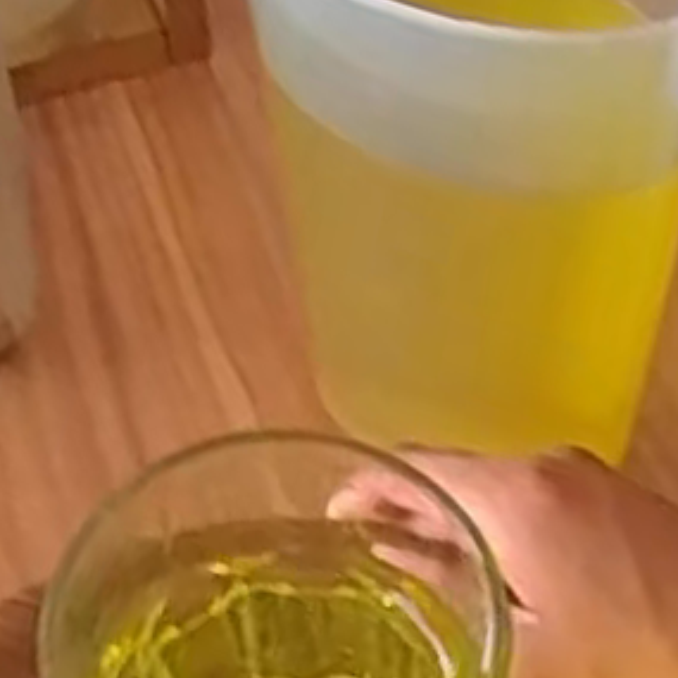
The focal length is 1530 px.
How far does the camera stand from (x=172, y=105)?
632mm

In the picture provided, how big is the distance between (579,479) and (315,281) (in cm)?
12.6

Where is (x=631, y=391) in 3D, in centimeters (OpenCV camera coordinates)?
(9.3, 1.6, 49.1)

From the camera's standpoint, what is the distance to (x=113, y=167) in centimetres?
60.8

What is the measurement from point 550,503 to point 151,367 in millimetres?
207

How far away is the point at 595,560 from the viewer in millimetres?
372

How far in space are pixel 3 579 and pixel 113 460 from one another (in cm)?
5.5

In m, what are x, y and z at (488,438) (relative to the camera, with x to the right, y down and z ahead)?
(0.049, 0.033, 0.510)

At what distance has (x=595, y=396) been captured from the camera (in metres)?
0.494

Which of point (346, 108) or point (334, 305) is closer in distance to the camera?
point (346, 108)

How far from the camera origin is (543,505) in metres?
0.382

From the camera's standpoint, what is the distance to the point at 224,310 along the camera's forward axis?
1.835 ft

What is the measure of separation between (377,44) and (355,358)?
0.531 ft

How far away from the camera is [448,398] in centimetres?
50.2

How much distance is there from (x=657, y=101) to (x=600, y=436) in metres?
0.173

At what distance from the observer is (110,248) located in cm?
58.1

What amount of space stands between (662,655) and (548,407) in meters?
0.146

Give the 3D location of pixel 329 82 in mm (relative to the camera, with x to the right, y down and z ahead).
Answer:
(-2, -65, 382)

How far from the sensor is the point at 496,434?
0.509 m
